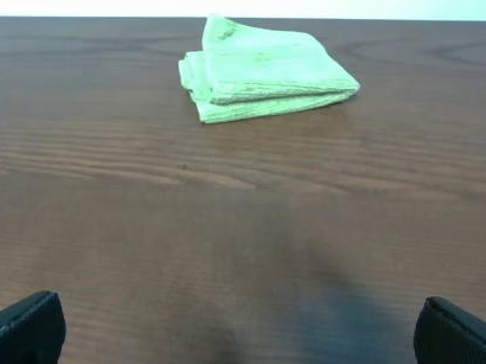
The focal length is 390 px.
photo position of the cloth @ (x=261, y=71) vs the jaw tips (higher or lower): Higher.
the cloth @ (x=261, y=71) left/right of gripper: Right.
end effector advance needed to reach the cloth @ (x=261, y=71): 31.5 cm.
